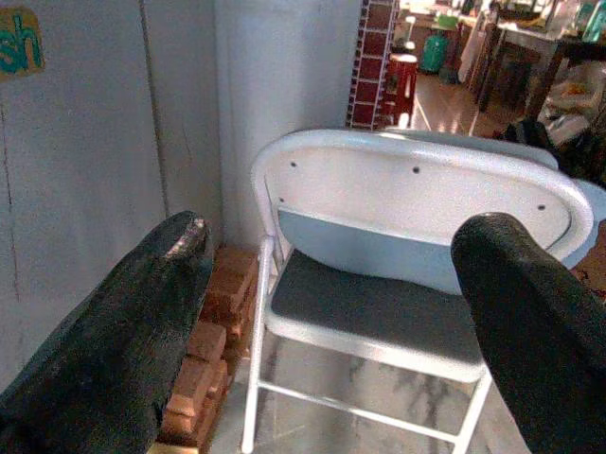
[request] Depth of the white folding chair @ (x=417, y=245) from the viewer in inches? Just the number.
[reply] 22.6
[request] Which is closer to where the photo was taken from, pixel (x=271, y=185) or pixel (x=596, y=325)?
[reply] pixel (x=596, y=325)
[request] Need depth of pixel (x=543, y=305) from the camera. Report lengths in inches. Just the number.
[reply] 2.6
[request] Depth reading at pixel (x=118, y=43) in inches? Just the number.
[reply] 19.0
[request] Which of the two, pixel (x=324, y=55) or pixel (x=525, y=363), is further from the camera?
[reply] pixel (x=324, y=55)
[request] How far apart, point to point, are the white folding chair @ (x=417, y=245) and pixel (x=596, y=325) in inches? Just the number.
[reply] 20.8
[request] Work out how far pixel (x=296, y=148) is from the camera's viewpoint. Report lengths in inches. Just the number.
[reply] 17.8
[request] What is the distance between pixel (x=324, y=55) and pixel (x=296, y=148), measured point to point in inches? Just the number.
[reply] 19.6
